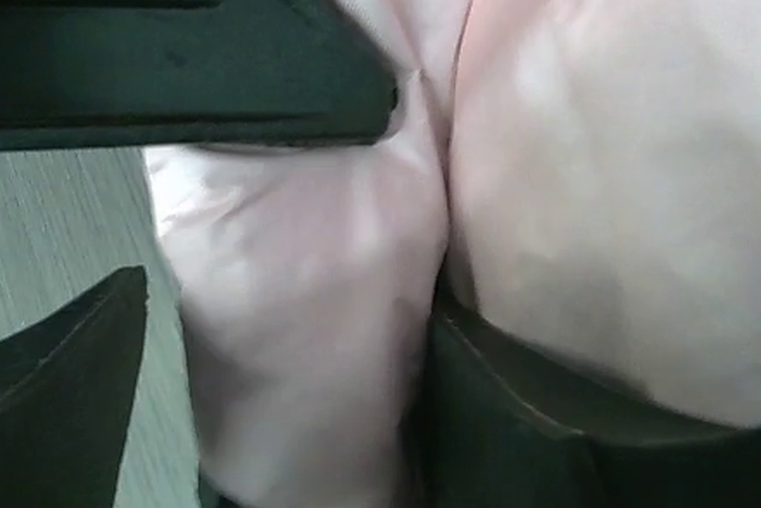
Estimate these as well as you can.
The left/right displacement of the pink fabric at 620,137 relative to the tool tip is 0.05m to the right.
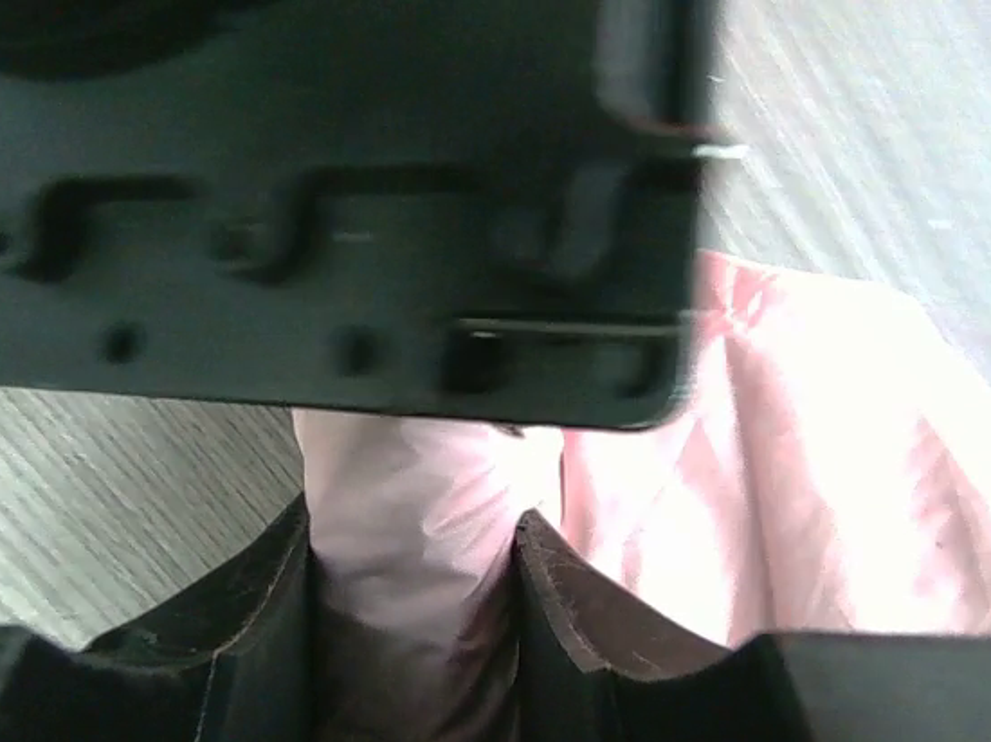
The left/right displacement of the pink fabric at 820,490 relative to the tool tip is 0.11m to the right.
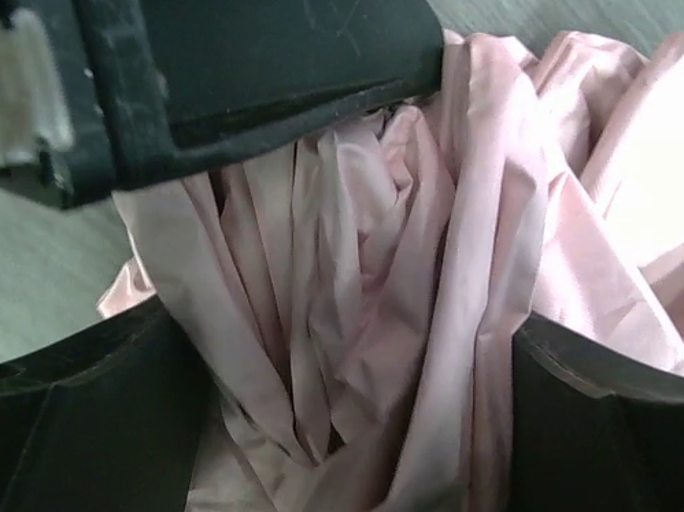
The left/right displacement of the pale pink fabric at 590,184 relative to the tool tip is 0.06m to the right.
